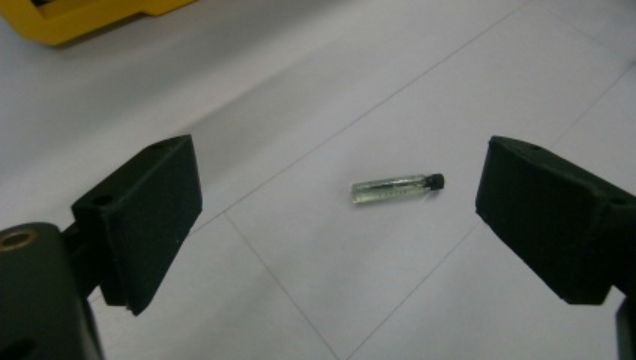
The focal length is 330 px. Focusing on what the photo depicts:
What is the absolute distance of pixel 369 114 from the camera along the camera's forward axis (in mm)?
208

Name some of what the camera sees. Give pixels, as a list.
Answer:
- clear vial (390,188)

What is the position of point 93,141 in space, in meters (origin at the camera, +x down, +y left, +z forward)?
(-0.022, 0.129, 0.186)

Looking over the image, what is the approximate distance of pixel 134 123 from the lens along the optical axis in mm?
193

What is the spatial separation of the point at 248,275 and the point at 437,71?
185 mm

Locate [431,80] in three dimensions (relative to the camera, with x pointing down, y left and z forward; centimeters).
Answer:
(-6.9, -7.8, 22.5)

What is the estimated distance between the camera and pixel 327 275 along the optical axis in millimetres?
161

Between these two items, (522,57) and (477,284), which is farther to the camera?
(522,57)

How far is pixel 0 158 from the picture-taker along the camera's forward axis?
0.177m

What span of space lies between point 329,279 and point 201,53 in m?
0.172

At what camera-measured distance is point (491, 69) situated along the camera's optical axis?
234 millimetres

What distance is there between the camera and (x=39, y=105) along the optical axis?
0.636 ft

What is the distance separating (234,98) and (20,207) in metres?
0.126

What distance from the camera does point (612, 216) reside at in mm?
62

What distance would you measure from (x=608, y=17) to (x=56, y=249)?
39.1 cm

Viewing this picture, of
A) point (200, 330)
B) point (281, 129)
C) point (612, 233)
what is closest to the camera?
point (612, 233)

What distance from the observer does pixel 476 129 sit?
20.8 cm

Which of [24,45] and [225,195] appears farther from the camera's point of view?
[24,45]
